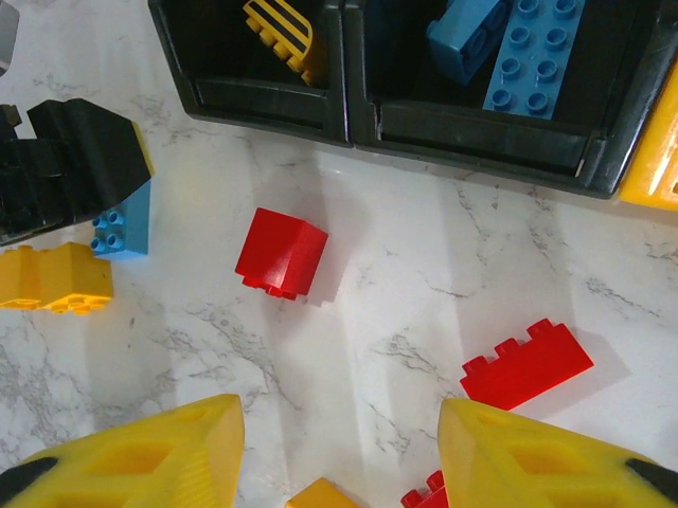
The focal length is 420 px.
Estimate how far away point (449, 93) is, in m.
0.23
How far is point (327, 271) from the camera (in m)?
0.24
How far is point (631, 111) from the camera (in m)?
0.14
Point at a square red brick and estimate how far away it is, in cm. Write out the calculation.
Location: (281, 254)
Opposite edges: (267, 293), (294, 217)
Size in pixels = sqrt((294 - 267)**2 + (293 - 217)**2) = 81 px
True size ~ 4.3 cm
Depth = focal length * true size / size in pixels = 420 * 4.3 / 81 = 22.3 cm
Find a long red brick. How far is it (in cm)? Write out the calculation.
Location: (525, 363)
Opposite edges: (509, 339), (538, 394)
Size in pixels = sqrt((538 - 509)**2 + (394 - 339)**2) = 62 px
True size ~ 2.3 cm
Depth = focal length * true size / size in pixels = 420 * 2.3 / 62 = 15.6 cm
